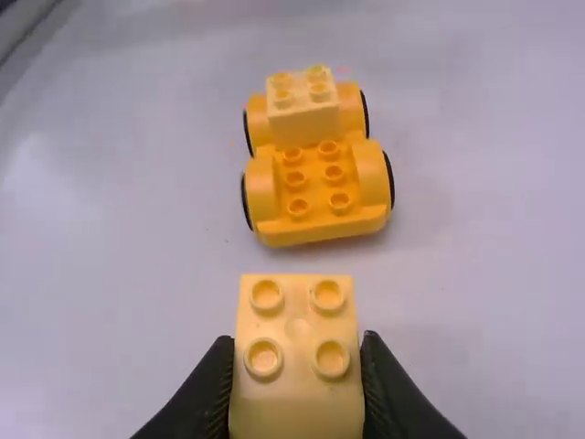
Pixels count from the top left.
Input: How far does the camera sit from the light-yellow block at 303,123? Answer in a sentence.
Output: Along the camera's viewing axis, the light-yellow block at 303,123 is 6.2 in out.
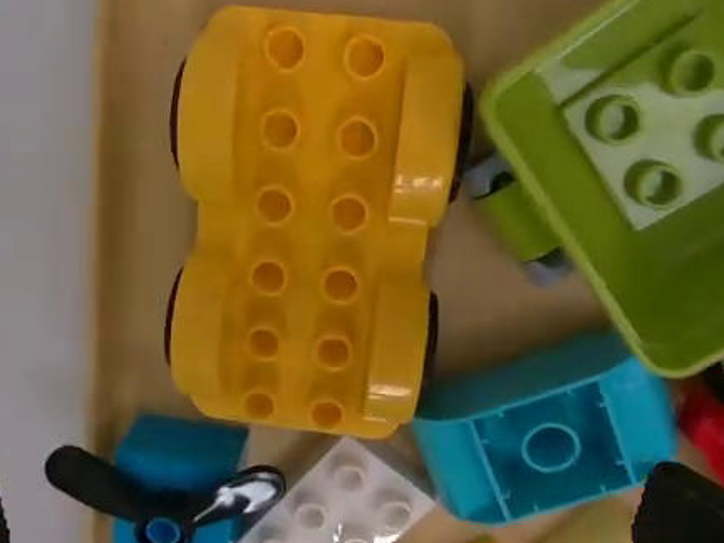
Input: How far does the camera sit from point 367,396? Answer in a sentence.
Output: Along the camera's viewing axis, point 367,396 is 5.6 in out.
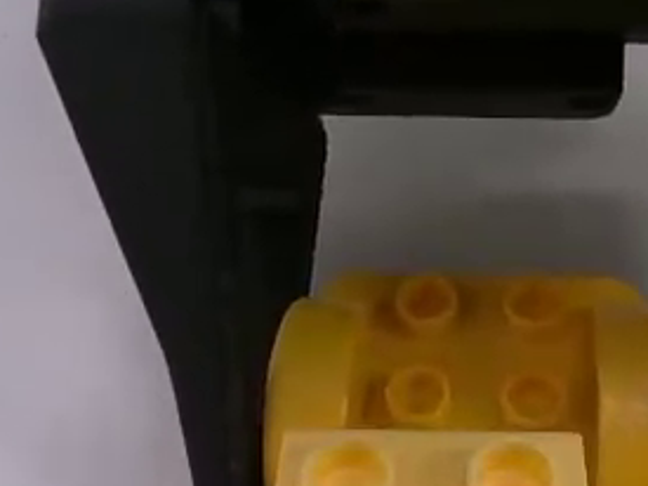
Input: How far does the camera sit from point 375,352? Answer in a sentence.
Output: Along the camera's viewing axis, point 375,352 is 4.9 in out.
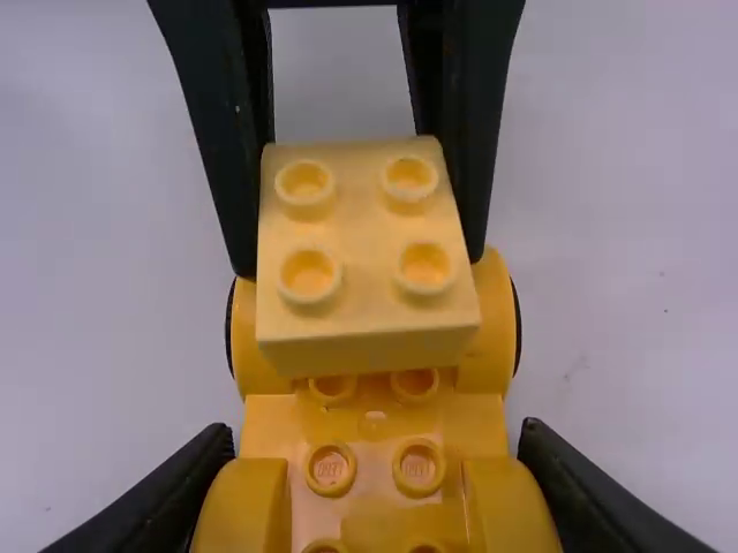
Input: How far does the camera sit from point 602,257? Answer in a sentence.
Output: Along the camera's viewing axis, point 602,257 is 5.2 in out.
